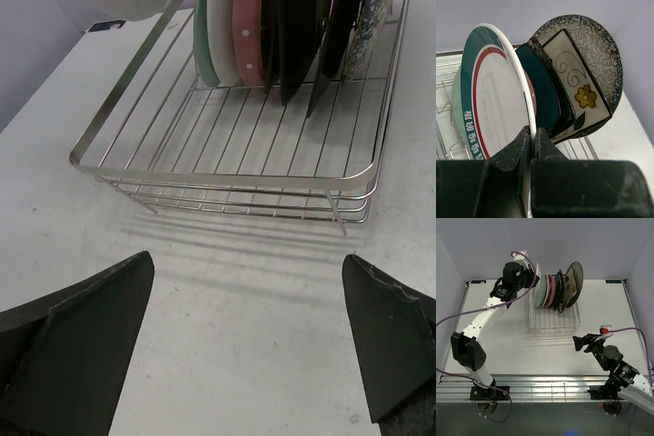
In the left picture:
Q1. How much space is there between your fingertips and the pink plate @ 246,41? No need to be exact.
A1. 30cm

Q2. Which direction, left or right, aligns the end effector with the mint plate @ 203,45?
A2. left

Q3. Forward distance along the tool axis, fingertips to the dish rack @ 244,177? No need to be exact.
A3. 12cm

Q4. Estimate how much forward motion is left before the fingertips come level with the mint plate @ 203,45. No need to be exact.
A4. 31cm

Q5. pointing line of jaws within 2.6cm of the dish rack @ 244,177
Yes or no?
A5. no

